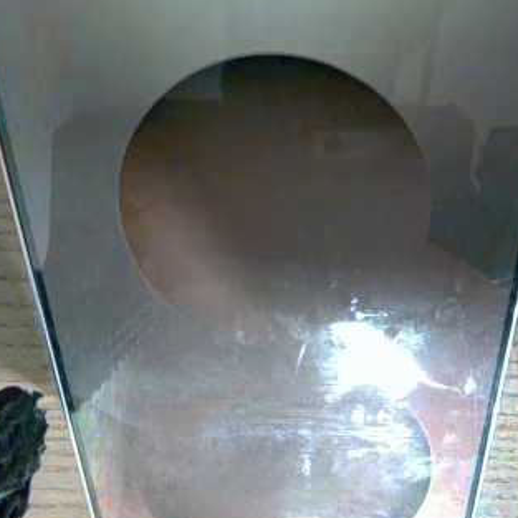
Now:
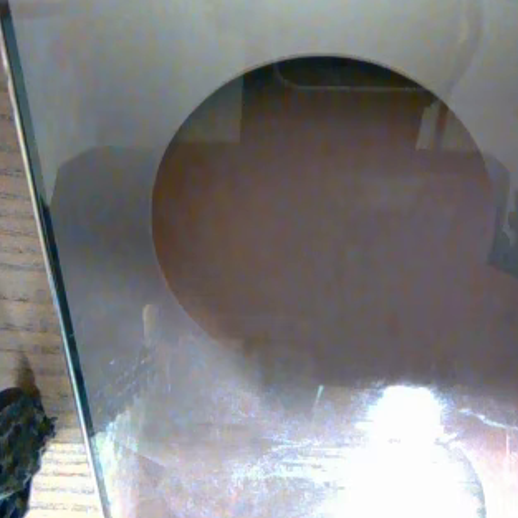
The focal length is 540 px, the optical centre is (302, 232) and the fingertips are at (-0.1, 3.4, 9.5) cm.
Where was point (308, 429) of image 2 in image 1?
[269, 392]
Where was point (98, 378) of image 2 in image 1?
[77, 348]
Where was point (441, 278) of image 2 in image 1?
[384, 255]
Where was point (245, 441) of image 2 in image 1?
[212, 403]
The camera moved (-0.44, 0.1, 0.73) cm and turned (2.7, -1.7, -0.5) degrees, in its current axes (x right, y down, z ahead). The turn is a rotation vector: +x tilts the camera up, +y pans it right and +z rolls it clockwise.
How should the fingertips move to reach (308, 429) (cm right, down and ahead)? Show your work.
Same point in image 1: (269, 392)
Lens distortion: small
Without the rotation = (269, 392) rotated by (-2.7, 1.7, 0.5) degrees = (283, 420)
Parallax in x = 283 - 308 = -25 px
Pixels from centre = 283 - 302 = -19 px
Depth = (focal length * move right - pixels from centre * move ahead) / parallax = (540 * (-0.44) - (-19) * 0.73) / (-25) = (-237.6 - (-13.87)) / (-25) = -223.73 / (-25) = 8.9 cm
Right of the camera = (x - centre x) * depth / focal length = (308 - 302) * 8.9 / 540 = 0.1 cm
Down from the camera = (y - centre y) * depth / focal length = (429 - 232) * 8.9 / 540 = 3.2 cm
Offset = (right, down, depth) - fingertips = (0.1, 3.2, 8.9) - (-0.1, 3.4, 9.5) = (0.2, -0.2, -0.6) cm
Between the fingers? yes
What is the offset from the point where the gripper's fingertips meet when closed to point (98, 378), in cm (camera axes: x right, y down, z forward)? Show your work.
Same point in image 1: (77, 348)
Lens distortion: small
Without the rotation = (77, 348) rotated by (-2.7, 1.7, 0.5) degrees = (92, 371)
Parallax in y = 371 - 378 = -7 px, too small to triangulate
Depth by eye ≈ 9.3 cm
Right of the camera = (x - centre x) * depth / focal length = (98 - 302) * 9.3 / 540 = -3.5 cm
Down from the camera = (y - centre y) * depth / focal length = (378 - 232) * 9.3 / 540 = 2.5 cm
Offset = (right, down, depth) - fingertips = (-3.5, 2.5, 9.3) - (-0.1, 3.4, 9.5) = (-3.4, -0.9, -0.2) cm
Between the fingers? maybe
